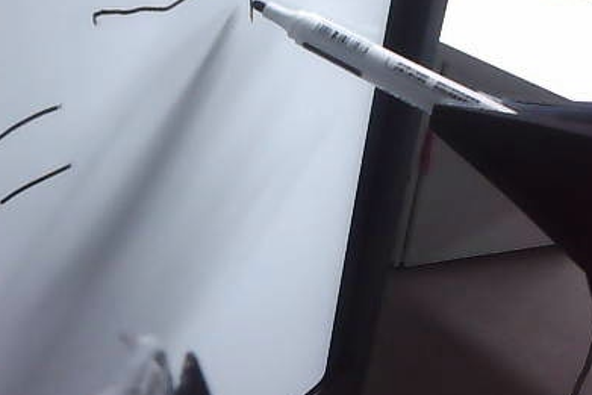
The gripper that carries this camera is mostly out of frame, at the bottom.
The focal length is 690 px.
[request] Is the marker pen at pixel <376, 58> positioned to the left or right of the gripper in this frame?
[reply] Right.
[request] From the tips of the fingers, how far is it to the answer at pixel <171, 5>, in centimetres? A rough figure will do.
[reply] 20 cm.
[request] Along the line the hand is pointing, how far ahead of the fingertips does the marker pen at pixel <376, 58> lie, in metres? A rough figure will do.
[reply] 0.19 m.
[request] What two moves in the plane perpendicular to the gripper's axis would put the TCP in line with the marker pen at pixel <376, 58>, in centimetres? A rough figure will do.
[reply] 6 cm to the right, 4 cm down.
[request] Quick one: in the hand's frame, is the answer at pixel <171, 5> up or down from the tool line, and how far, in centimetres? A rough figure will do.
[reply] 2 cm down.
